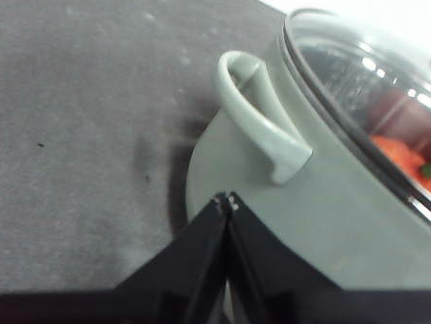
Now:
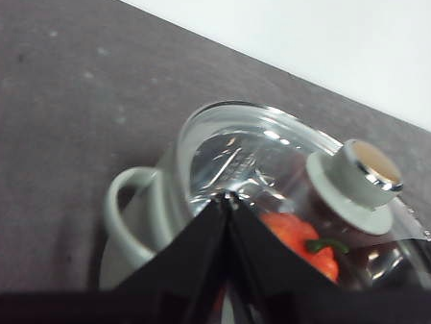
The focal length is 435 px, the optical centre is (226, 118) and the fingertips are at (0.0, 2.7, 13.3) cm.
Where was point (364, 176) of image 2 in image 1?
out of view
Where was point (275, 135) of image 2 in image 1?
[370, 63]
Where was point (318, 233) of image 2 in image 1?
[429, 159]
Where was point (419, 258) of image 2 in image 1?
out of view
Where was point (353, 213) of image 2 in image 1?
out of view
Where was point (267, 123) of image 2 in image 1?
[362, 49]
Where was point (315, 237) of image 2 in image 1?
[425, 165]
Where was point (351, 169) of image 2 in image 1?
out of view
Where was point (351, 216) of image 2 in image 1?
out of view
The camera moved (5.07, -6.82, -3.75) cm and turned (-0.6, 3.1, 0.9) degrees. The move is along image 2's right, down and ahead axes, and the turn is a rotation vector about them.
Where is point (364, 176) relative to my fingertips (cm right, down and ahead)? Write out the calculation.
Match in image 1: out of view, so can't triangulate
Estimated depth ≈ 26.7 cm
Right of the camera = (x - centre x) × depth / focal length = (364 - 226) × 26.7 / 435 = 8.5 cm
Down from the camera = (y - centre y) × depth / focal length = (176 - 118) × 26.7 / 435 = 3.6 cm
From the fingertips = (right, down, depth) - fingertips = (8.5, 3.6, 26.7) - (0.0, 2.7, 13.3) = (8.5, 0.9, 13.4) cm
Between the fingers? no
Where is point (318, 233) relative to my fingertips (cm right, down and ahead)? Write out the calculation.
Match in image 1: (429, 159)
Lens distortion: small
With the camera's turn undone = (429, 159) rotated by (0.6, -3.1, -0.9) degrees = (401, 151)
Shift in x = 401 - 318 = 83 px
Pixels from centre = 401 - 226 = 175 px
Depth = (focal length × move right - pixels from centre × move ahead) / shift = (435 × 5.07 - 175 × (-3.75)) / 83 = (2205.45 - (-656.25)) / 83 = 2861.7 / 83 = 34.5 cm
Right of the camera = (x - centre x) × depth / focal length = (318 - 226) × 34.5 / 435 = 7.3 cm
Down from the camera = (y - centre y) × depth / focal length = (233 - 118) × 34.5 / 435 = 9.1 cm
From the fingertips = (right, down, depth) - fingertips = (7.3, 9.1, 34.5) - (0.0, 2.7, 13.3) = (7.3, 6.4, 21.2) cm
Between the fingers? no
